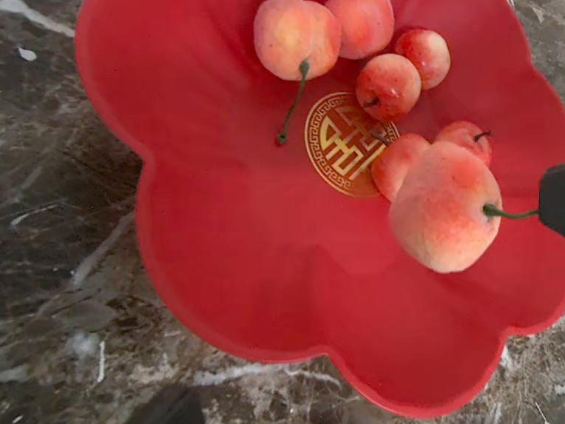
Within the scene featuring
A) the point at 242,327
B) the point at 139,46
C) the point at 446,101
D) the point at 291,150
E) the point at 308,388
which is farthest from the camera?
the point at 446,101

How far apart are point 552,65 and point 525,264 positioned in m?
0.210

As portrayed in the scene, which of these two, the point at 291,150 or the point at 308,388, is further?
the point at 291,150

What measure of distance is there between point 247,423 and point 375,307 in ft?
0.215

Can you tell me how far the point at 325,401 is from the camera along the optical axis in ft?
0.774

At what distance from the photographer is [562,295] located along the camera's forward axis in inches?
9.12

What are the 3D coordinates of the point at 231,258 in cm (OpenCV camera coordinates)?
(-1.7, 1.6, 21.4)

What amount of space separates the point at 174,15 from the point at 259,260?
103 mm

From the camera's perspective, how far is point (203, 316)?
18.1cm

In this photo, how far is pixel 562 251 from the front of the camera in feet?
0.800

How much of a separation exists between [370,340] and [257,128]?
4.34 inches

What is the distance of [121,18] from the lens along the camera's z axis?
0.669ft

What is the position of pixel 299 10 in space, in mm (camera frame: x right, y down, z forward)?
(8, -89, 236)

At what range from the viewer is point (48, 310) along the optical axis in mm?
217

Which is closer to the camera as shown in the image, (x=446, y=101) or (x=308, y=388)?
(x=308, y=388)

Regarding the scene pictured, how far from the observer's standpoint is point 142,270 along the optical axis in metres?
0.229

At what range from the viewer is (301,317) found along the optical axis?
0.205 m

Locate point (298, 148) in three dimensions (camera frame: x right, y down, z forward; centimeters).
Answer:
(0.9, -3.1, 26.3)

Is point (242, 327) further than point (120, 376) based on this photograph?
No

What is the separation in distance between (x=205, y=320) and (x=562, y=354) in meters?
0.223

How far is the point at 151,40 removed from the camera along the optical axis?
21.7cm

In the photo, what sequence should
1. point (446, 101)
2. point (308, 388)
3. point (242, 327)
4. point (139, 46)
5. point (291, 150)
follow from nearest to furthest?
point (242, 327) < point (139, 46) < point (308, 388) < point (291, 150) < point (446, 101)

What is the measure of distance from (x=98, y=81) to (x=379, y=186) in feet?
0.433
